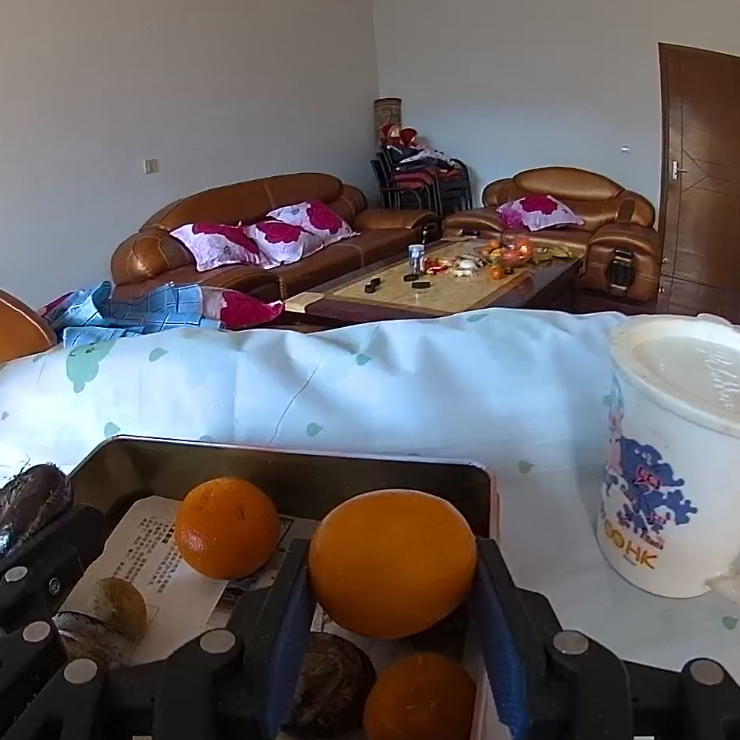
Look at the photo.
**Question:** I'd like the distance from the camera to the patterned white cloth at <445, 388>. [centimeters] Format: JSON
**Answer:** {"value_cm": 25.4}

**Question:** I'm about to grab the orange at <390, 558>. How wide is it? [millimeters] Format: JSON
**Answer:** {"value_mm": 37}

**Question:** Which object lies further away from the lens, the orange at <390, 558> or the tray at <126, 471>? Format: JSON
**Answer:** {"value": "tray"}

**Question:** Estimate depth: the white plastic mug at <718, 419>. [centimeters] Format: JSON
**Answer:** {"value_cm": 11.9}

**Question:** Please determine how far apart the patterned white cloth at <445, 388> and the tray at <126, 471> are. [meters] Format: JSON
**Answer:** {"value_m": 0.183}

